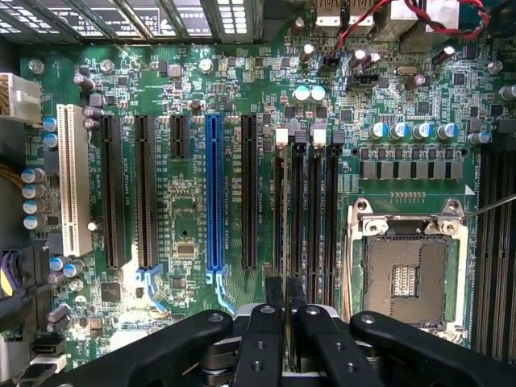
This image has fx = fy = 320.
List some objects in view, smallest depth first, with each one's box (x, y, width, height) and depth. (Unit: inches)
- white power connector: [0, 73, 42, 54], 6.4 in
- green computer motherboard: [22, 27, 488, 340], 7.4 in

